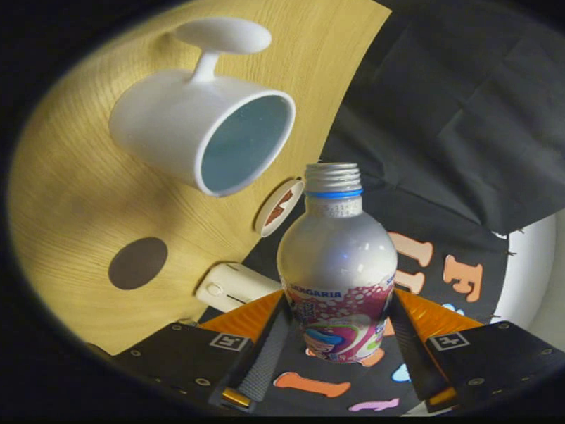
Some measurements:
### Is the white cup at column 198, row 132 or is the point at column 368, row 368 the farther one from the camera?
point at column 368, row 368

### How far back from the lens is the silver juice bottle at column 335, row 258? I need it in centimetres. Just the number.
9.8

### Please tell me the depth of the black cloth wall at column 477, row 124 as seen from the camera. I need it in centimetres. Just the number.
48.4

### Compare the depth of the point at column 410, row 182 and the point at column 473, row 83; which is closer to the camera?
point at column 473, row 83

